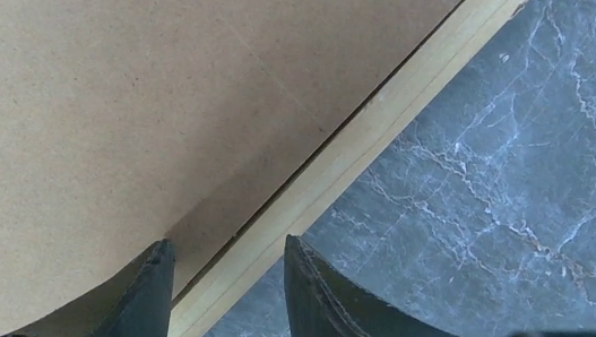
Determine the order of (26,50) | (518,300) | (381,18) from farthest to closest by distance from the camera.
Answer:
(518,300) → (381,18) → (26,50)

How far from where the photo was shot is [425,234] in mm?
191

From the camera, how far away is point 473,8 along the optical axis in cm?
15.4

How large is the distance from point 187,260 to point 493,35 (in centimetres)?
12.6

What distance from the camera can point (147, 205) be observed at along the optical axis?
145mm

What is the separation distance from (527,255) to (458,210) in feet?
0.131

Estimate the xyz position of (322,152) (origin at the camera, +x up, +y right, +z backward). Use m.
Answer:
(0.005, 0.007, -0.155)

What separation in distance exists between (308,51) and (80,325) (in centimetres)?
9.9

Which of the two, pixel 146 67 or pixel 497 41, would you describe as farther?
pixel 497 41

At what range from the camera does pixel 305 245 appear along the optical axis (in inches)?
5.22

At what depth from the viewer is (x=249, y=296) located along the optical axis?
17.8cm

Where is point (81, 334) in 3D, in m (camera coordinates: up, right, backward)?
(-0.026, -0.034, -0.071)

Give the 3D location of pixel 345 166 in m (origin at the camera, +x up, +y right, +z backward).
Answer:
(0.000, 0.014, -0.159)

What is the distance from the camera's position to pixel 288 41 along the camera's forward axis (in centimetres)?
14.2

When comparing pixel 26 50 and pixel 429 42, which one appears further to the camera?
pixel 429 42

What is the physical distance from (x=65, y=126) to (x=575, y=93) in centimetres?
17.5

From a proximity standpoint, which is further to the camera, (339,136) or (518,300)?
(518,300)

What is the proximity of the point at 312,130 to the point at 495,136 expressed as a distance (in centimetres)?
7.4

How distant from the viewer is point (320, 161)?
0.155 meters

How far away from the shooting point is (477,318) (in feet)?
0.692

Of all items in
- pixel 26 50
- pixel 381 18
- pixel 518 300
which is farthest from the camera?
pixel 518 300

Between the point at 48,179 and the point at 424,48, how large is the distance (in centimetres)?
11.8

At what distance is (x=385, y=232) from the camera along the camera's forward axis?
0.186m
